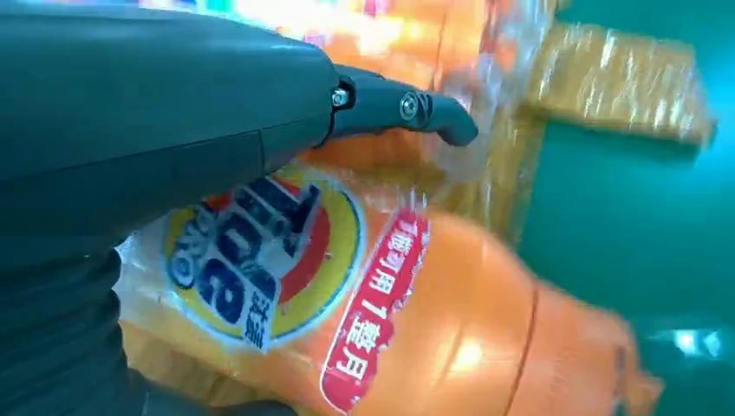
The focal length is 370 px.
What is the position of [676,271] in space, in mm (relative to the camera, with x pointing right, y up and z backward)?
(143, -29, -173)

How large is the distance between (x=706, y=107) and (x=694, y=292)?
13.9cm

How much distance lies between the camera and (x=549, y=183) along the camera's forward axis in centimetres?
21.3

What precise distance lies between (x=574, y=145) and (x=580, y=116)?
0.03 m

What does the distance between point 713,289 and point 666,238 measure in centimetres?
2.9

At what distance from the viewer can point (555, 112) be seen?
239 millimetres

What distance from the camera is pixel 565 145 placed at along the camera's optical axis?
0.23 meters

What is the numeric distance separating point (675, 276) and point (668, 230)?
27 mm

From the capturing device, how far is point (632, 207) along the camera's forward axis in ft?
0.64

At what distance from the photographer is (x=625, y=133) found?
22.7cm

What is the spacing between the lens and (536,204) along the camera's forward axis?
0.21 meters

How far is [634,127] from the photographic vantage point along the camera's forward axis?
0.23 metres

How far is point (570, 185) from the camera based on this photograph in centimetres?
21.0

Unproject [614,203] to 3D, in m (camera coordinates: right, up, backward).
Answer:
(0.130, 0.004, -0.199)

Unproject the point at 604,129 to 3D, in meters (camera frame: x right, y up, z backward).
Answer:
(0.145, 0.051, -0.231)

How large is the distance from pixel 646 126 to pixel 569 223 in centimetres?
9.1

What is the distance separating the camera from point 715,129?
220 millimetres

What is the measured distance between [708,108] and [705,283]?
5.17 inches
